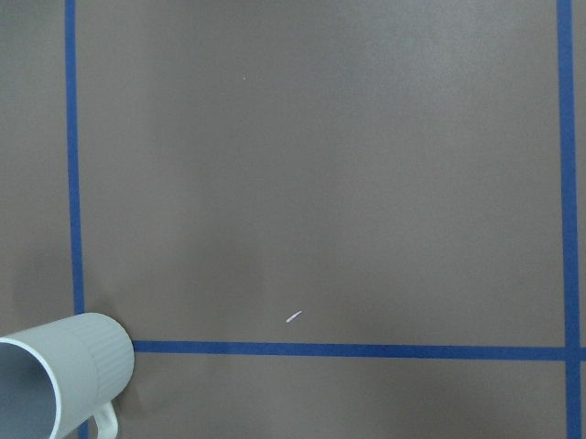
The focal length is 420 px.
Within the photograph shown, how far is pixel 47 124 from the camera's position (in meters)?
0.37

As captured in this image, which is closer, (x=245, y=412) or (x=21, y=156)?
(x=245, y=412)

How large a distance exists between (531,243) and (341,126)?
6.49 inches

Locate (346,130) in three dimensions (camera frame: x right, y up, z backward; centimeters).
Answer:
(4.1, 6.9, -33.1)

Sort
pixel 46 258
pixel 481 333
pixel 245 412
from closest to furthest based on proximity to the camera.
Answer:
pixel 481 333, pixel 245 412, pixel 46 258

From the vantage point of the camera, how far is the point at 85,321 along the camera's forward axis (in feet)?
1.10

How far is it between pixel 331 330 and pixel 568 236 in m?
0.19

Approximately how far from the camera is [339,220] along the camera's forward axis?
332 mm

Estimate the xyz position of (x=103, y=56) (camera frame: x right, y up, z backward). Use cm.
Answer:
(-16.5, 14.0, -36.4)

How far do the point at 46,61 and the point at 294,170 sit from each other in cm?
24.4

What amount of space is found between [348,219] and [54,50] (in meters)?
0.30

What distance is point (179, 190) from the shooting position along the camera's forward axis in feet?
1.16

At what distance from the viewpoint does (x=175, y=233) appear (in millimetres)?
353

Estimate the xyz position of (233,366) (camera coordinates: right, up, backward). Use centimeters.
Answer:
(-5.0, -12.1, -34.5)

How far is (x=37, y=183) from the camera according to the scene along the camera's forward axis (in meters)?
0.37

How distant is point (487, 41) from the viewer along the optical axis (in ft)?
1.03

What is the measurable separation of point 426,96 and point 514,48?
0.07 m

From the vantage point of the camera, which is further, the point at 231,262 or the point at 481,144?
the point at 231,262

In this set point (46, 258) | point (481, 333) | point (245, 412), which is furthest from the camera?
point (46, 258)

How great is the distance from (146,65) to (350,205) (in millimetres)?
208

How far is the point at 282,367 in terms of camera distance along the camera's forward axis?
339 millimetres

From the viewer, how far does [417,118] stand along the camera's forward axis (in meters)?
0.32

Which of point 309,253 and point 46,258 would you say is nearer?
point 309,253
